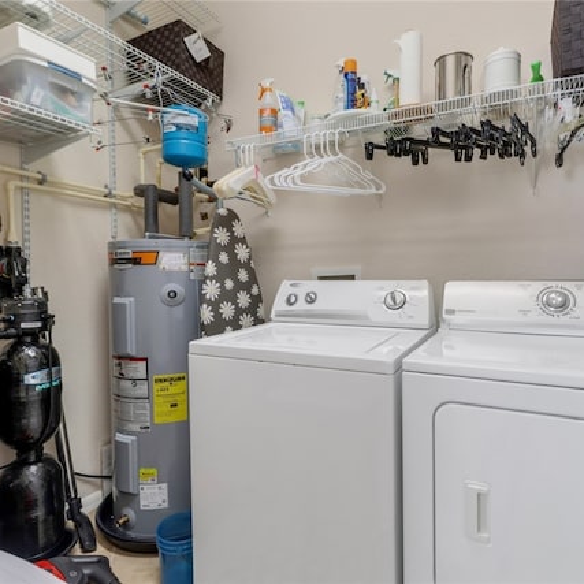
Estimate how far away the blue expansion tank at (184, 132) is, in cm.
174.3
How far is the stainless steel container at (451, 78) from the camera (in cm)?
147.9
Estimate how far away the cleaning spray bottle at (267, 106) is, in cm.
186.1
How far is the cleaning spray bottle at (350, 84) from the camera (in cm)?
162.6
